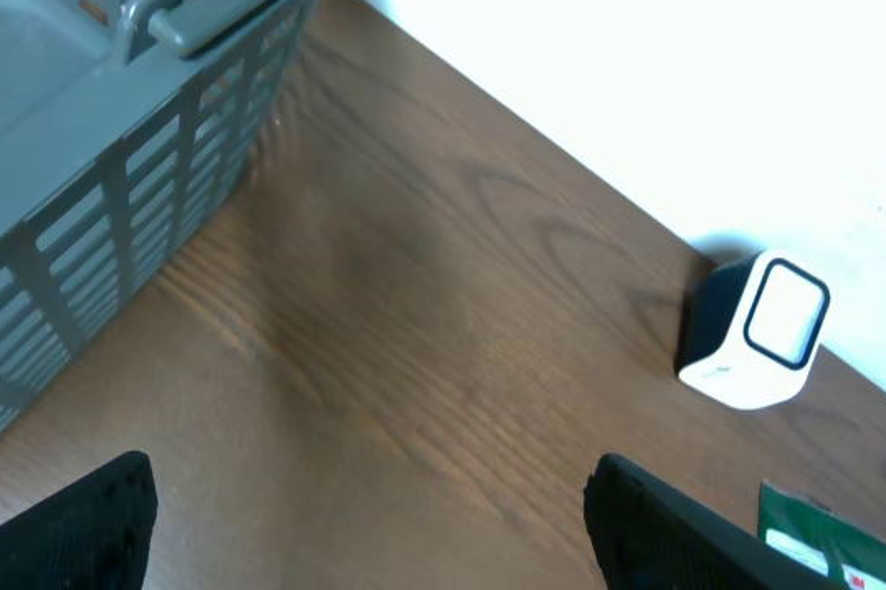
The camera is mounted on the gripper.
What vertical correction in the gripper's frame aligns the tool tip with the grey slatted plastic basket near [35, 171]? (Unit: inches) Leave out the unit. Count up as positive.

1.8

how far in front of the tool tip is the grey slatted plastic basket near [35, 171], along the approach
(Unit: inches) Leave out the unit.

1.5

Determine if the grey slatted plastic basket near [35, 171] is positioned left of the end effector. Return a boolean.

True

